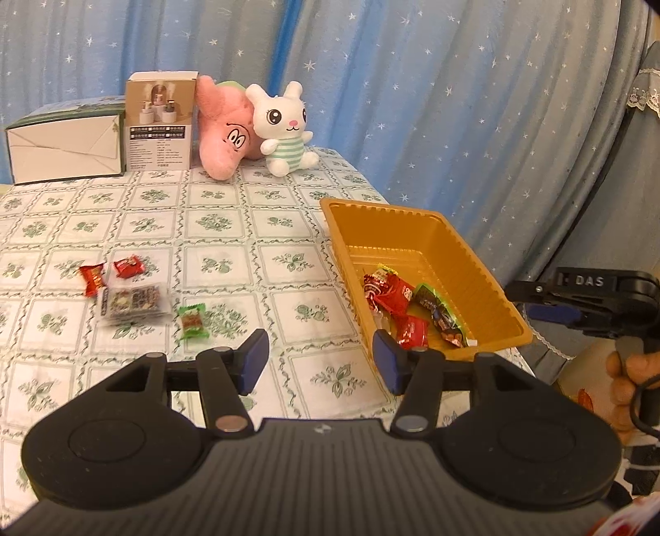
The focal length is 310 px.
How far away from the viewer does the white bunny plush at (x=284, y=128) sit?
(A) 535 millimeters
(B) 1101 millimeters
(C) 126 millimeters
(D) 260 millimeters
(A)
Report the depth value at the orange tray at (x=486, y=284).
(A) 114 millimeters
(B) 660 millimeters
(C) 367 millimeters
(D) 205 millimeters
(C)
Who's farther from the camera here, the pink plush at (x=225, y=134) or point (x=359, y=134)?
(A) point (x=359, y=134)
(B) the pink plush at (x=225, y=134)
(A)
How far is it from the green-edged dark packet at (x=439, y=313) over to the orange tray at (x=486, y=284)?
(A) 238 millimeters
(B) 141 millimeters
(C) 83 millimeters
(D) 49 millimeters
(C)
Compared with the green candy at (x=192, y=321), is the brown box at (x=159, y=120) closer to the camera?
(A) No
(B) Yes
(A)
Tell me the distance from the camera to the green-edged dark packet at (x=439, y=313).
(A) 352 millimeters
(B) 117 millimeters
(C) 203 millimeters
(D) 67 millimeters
(A)
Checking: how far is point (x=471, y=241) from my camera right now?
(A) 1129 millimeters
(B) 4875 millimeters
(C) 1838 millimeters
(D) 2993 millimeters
(A)
